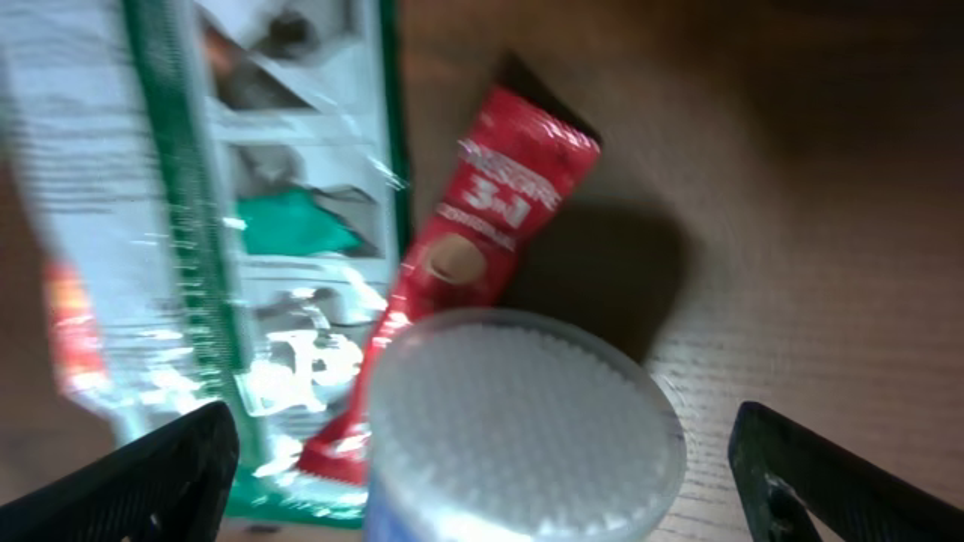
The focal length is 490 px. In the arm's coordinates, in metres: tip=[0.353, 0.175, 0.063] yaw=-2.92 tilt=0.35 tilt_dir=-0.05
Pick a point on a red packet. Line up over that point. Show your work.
Red packet: pixel (530, 155)
Where the gripper would land: (532, 342)
Gap right in the picture ≈ -0.005 m
Gap up in the picture ≈ 0.048 m
Picture right, in the arm's axes = (cos(yaw), sin(yaw)) = (cos(-2.92), sin(-2.92)) = (-0.976, -0.220)
Picture up, in the arm's axes = (-sin(yaw), cos(yaw)) = (0.220, -0.976)
Move = gap right * picture right + gap up * picture up = -0.005 * (-0.976, -0.220) + 0.048 * (0.220, -0.976) = (0.015, -0.046) m
Target = tip + move = (0.353, 0.175) + (0.015, -0.046) = (0.368, 0.129) m
Length of the move = sqrt(0.015^2 + (-0.046)^2) = 0.048 m
Lined up before moving (within 0.02 m)? 0.048 >= 0.02, so no
